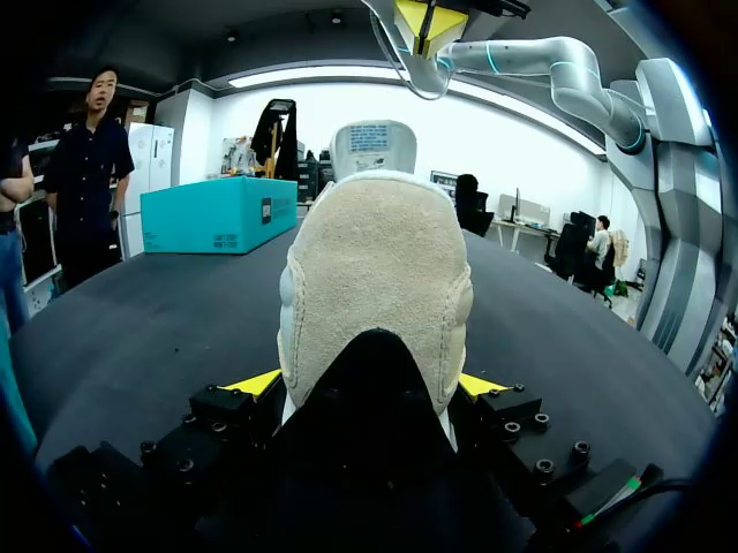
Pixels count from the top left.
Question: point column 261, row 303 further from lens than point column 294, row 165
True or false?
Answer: false

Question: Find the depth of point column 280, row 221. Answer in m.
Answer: 0.575 metres

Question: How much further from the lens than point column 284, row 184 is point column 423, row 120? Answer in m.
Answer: 2.059 metres

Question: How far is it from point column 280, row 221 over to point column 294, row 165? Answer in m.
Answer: 1.962 metres

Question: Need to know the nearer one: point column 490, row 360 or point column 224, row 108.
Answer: point column 490, row 360

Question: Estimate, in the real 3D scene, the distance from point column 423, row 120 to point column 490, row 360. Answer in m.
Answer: 3.349 metres

